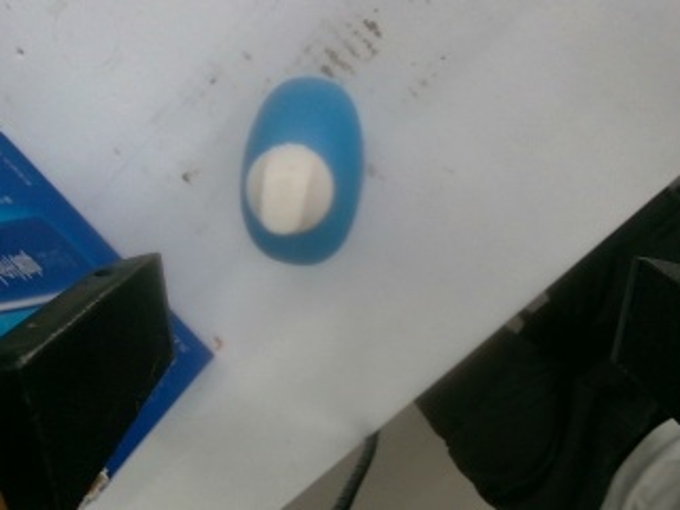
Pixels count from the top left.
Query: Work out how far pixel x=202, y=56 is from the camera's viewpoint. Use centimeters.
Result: 34.7 cm
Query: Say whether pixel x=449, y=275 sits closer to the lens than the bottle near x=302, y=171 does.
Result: No
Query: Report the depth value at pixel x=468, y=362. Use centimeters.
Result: 50.6 cm
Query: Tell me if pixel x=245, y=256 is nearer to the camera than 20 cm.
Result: No
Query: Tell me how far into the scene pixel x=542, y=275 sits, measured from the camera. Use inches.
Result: 14.3 in
